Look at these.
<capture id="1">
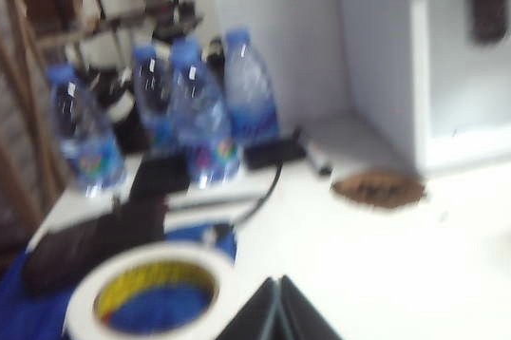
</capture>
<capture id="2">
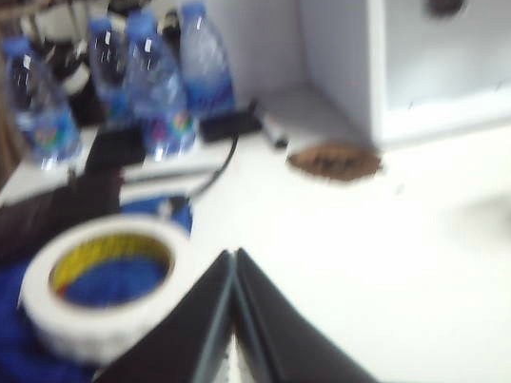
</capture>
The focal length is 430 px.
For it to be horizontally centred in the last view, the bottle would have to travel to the right.
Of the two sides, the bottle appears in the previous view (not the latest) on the left.
